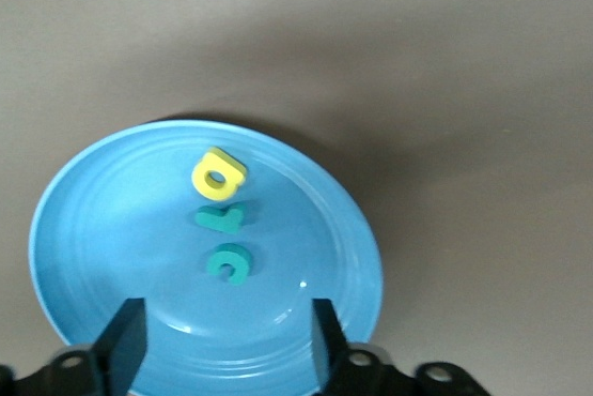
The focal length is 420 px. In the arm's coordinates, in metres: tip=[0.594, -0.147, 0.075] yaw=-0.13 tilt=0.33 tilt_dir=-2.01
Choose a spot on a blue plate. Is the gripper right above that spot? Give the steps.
Blue plate: at (116, 235)
Spot straight below the gripper: (249, 218)
Offset right in the image ≈ -0.079 m
Offset up in the image ≈ -0.013 m
Image right, in the arm's axes = (cos(yaw), sin(yaw)) = (cos(-0.13), sin(-0.13)) = (0.992, -0.130)
Image up, in the arm's axes = (-sin(yaw), cos(yaw)) = (0.130, 0.992)
Move = offset right × image right + offset up × image up = -0.079 × (0.992, -0.130) + (-0.013) × (0.130, 0.992) = (-0.080, -0.003) m
Goal = tip + move = (0.594, -0.147) + (-0.080, -0.003) = (0.514, -0.150) m
Length of the move = √((-0.080)² + (-0.003)²) = 0.080 m
Lined up (within 0.02 m)? 0.080 ≥ 0.02, so no
